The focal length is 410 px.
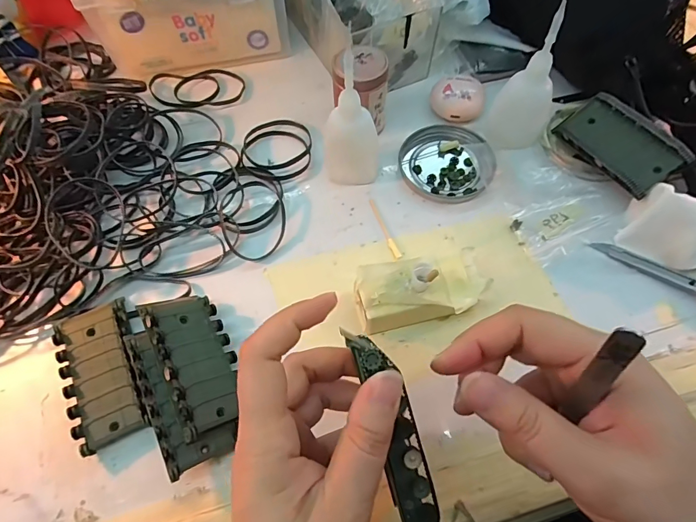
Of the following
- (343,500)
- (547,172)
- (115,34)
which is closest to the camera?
(343,500)

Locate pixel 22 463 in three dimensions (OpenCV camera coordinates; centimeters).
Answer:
(-20.1, 12.5, 25.1)

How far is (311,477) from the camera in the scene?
0.545ft

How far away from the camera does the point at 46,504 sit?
24.1 centimetres

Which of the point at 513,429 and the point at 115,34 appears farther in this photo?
the point at 115,34

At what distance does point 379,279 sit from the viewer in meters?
0.26

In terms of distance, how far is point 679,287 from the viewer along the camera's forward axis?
0.943ft

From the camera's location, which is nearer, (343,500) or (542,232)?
(343,500)

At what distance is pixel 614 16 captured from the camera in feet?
1.07

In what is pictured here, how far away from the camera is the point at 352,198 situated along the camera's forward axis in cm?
33.6

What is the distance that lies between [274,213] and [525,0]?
0.32 m

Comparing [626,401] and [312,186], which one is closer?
[626,401]

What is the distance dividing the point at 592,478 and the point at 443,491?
10.7 cm

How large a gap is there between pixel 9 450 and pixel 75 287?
0.368 feet

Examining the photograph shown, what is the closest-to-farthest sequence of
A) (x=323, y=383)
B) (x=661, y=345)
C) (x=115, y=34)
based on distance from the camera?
(x=323, y=383) < (x=661, y=345) < (x=115, y=34)

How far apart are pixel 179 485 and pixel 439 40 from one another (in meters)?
0.45

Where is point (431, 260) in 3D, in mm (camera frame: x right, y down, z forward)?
(56, -1, 273)

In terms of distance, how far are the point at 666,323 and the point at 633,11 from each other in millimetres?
244

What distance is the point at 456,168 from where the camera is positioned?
13.64 inches

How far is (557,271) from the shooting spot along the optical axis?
30.0cm

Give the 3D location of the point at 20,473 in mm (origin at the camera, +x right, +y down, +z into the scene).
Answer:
(-201, 130, 249)

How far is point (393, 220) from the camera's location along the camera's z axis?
325mm

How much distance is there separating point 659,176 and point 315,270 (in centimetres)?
26.2
